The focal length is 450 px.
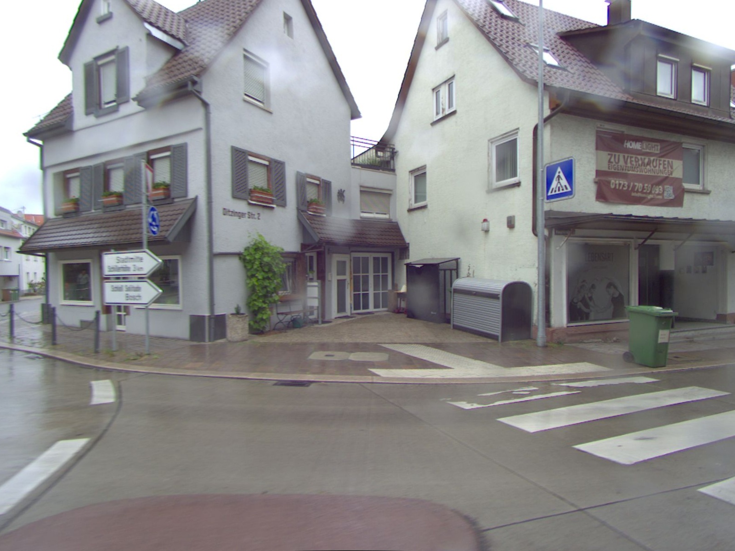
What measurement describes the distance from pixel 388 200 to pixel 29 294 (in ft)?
178

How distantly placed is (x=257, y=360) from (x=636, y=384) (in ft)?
27.0

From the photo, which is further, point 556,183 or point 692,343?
point 692,343

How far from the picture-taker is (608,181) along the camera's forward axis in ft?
37.7

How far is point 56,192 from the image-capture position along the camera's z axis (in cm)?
1303

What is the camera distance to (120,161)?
11.5 m

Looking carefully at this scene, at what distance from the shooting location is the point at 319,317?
46.9 ft

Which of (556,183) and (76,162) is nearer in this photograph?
(556,183)

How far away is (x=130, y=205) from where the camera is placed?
448 inches

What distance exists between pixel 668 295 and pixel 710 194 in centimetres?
351

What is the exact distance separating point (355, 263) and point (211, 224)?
28.2ft

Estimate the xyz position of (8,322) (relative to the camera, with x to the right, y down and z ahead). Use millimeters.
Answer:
(-8988, 1132, 11031)

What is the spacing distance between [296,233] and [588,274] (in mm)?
7772

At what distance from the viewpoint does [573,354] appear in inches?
369

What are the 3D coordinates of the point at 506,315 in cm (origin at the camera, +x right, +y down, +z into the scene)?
(330, 90, 1081)

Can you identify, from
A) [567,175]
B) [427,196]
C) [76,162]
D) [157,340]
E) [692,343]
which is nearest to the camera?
[567,175]

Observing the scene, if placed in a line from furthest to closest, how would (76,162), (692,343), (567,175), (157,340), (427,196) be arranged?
(427,196)
(76,162)
(692,343)
(157,340)
(567,175)

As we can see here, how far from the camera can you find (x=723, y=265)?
44.9 ft

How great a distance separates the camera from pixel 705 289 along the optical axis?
45.5 ft

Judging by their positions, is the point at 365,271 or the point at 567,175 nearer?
the point at 567,175

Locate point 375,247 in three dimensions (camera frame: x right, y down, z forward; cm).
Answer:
(25, -95, 1588)

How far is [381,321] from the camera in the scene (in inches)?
542

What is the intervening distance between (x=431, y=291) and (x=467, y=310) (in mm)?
2033
